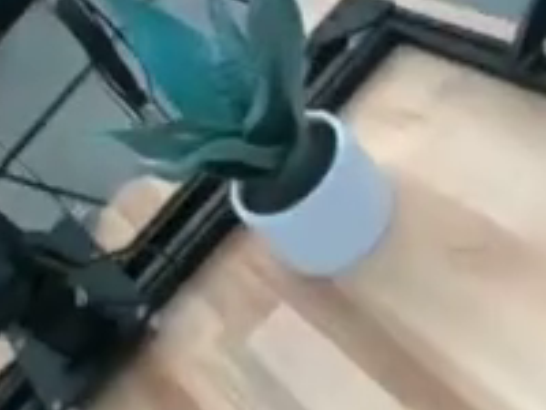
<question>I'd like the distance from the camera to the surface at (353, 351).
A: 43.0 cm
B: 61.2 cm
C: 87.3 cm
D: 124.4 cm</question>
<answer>B: 61.2 cm</answer>
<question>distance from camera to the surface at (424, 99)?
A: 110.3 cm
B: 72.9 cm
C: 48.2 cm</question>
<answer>B: 72.9 cm</answer>
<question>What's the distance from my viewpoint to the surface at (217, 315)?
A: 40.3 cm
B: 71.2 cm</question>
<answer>B: 71.2 cm</answer>
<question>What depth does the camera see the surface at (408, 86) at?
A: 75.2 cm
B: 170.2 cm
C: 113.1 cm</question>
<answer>A: 75.2 cm</answer>
